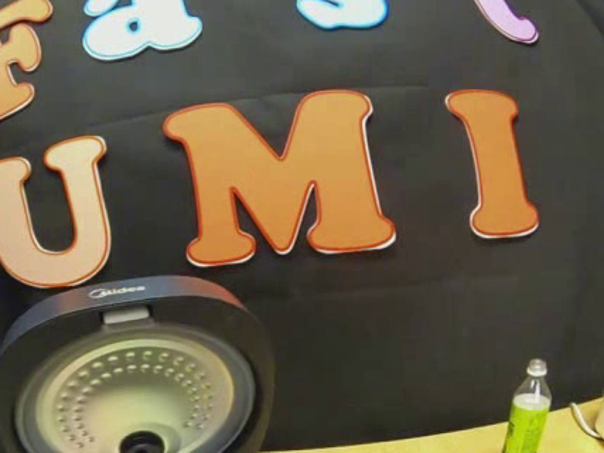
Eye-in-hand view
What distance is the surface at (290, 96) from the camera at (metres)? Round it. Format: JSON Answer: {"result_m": 0.76}
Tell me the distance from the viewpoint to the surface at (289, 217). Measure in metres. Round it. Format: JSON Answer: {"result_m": 0.75}
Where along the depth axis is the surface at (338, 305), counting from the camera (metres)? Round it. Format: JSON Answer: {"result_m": 0.75}
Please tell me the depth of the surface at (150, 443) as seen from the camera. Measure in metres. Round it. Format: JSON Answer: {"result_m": 0.33}
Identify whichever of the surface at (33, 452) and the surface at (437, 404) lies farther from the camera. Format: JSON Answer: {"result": "surface at (437, 404)"}
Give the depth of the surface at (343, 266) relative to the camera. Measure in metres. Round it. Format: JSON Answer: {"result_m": 0.75}
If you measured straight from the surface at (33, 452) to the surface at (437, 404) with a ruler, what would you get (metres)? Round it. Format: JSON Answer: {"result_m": 0.67}
